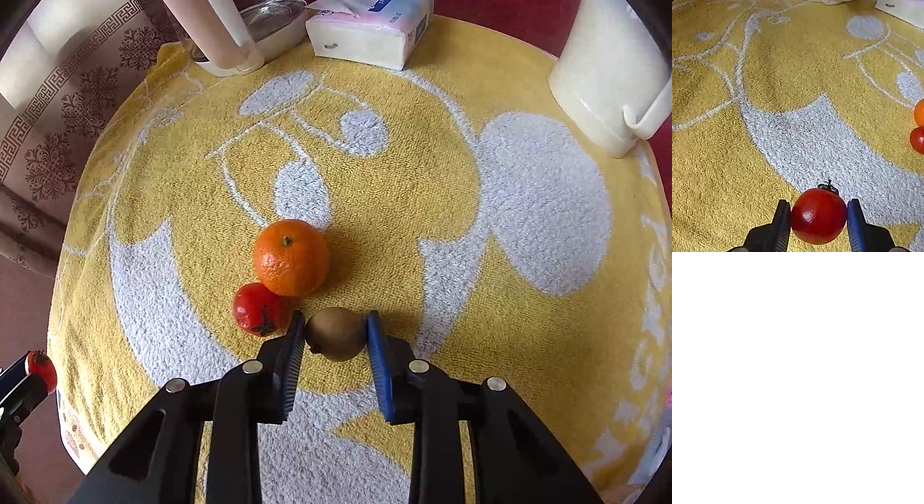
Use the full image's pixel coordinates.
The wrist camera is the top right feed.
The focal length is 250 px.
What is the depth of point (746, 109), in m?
0.241
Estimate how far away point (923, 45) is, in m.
0.334
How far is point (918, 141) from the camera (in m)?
0.246
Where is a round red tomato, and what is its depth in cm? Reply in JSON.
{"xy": [817, 215], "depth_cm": 11.6}
